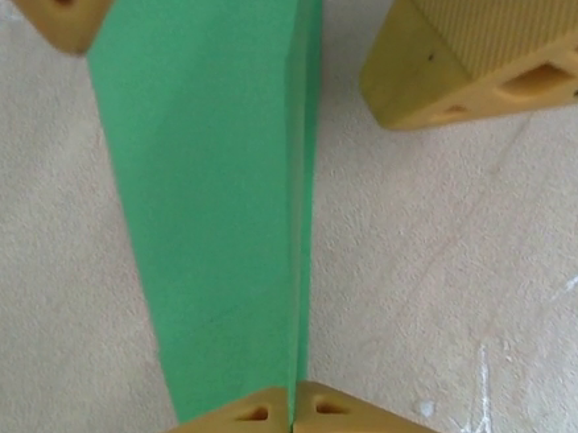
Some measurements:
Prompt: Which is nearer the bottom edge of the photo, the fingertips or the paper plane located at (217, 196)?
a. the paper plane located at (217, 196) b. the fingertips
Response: b

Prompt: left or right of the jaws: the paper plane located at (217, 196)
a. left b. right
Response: a

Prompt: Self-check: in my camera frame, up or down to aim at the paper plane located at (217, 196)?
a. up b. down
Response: a

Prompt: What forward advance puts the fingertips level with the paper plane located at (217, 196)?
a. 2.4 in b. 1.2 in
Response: a

